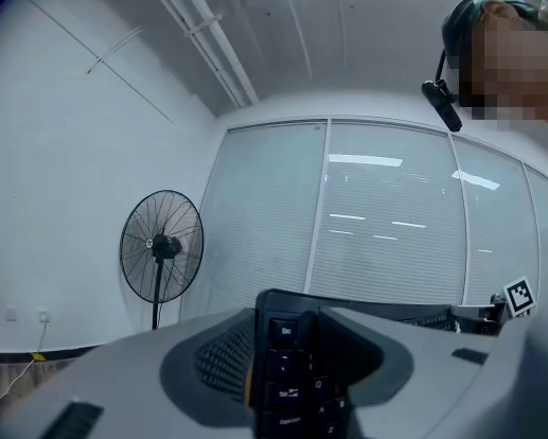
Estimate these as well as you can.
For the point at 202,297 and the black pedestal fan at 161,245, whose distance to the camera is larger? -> The point at 202,297 is further.
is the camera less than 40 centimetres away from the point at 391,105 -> Nope
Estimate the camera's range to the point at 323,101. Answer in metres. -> Around 1.33 metres.
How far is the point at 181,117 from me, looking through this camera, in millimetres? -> The point at 181,117 sits about 1316 millimetres away.
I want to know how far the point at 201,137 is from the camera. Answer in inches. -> Depth: 62 inches.
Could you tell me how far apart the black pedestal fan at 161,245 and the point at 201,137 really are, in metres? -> Approximately 1.21 metres.
